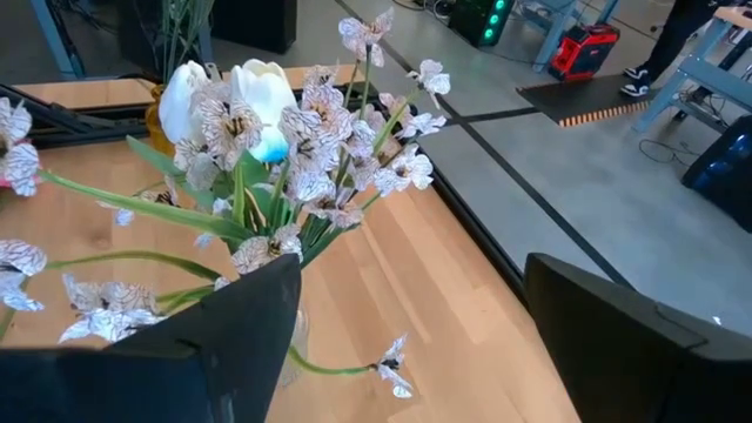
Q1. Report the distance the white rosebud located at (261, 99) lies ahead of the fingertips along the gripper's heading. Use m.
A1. 0.085 metres

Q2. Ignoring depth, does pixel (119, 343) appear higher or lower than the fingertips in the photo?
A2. lower

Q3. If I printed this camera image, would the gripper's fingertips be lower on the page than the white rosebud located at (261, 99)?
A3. yes

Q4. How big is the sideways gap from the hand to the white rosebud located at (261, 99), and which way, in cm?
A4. left by 6.3 centimetres

